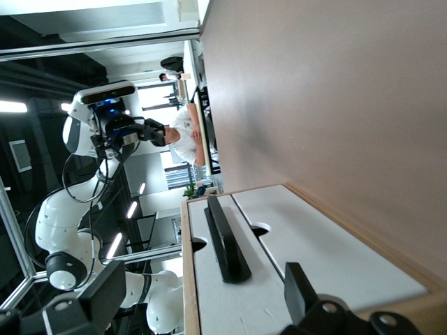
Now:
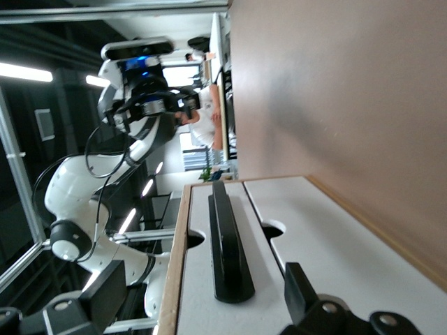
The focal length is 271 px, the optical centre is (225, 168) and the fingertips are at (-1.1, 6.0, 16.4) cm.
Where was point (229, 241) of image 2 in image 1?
[228, 239]
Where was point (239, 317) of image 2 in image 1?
[242, 292]
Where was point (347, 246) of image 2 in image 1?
[319, 236]
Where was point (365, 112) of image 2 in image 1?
[323, 130]
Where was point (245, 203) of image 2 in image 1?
[235, 211]
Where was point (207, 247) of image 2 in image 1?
[210, 248]
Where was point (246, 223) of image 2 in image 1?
[238, 227]
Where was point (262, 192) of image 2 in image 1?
[248, 201]
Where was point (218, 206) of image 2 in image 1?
[215, 216]
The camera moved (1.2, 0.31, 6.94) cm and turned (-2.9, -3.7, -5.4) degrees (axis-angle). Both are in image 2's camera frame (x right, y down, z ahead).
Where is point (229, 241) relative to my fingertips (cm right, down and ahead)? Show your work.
Same point in image 1: (228, 239)
Lens distortion: small
With the camera's turn undone = (228, 239) rotated by (2.9, 3.7, 5.4) degrees = (239, 225)
Shift in y = 225 − 241 = -16 px
Pixels from centre = 225 − 168 = 57 px
Depth = (focal length × move down − pixels from centre × move ahead) / shift = (271 × 0.31 − 57 × 6.94) / (-16) = (84.01 − 395.58) / (-16) = -311.57 / (-16) = 19.5 cm
Right of the camera = (x − centre x) × depth / focal length = (229 − 225) × 19.5 / 271 = 0.3 cm
Down from the camera = (y − centre y) × depth / focal length = (241 − 168) × 19.5 / 271 = 5.3 cm
From the fingertips = (right, down, depth) − fingertips = (0.3, 5.3, 19.5) − (-1.1, 6.0, 16.4) = (1.4, -0.7, 3.1) cm
Between the fingers? no
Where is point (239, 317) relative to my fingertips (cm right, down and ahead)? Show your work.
Same point in image 1: (242, 292)
Lens distortion: small
With the camera's turn undone = (242, 292) rotated by (2.9, 3.7, 5.4) degrees = (248, 278)
Shift in y = 278 − 317 = -39 px
Pixels from centre = 278 − 168 = 110 px
Depth = (focal length × move down − pixels from centre × move ahead) / shift = (271 × 0.31 − 110 × 6.94) / (-39) = (84.01 − 763.4) / (-39) = -679.39 / (-39) = 17.4 cm
Right of the camera = (x − centre x) × depth / focal length = (239 − 225) × 17.4 / 271 = 0.9 cm
Down from the camera = (y − centre y) × depth / focal length = (317 − 168) × 17.4 / 271 = 9.6 cm
From the fingertips = (right, down, depth) − fingertips = (0.9, 9.6, 17.4) − (-1.1, 6.0, 16.4) = (2.0, 3.6, 1.0) cm
Between the fingers? no
